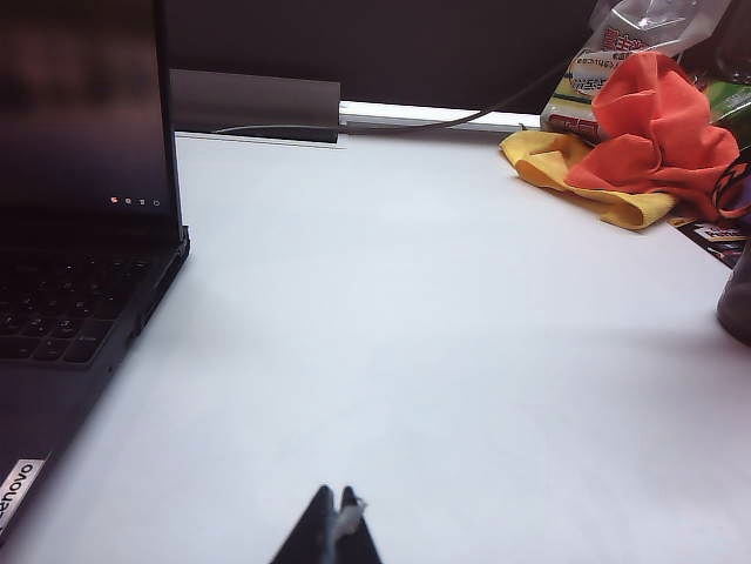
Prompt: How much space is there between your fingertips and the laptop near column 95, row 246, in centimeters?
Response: 35.0 centimeters

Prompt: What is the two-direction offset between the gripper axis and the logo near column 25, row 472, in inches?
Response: left: 5.6 inches; down: 4.0 inches

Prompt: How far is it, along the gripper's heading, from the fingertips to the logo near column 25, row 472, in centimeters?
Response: 8.2 centimeters

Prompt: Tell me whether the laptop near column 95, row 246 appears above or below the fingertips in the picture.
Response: above

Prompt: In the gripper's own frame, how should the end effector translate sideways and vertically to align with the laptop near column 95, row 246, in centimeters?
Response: left: 20.0 centimeters; down: 9.7 centimeters

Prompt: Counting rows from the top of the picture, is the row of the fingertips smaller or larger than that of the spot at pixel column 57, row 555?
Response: smaller

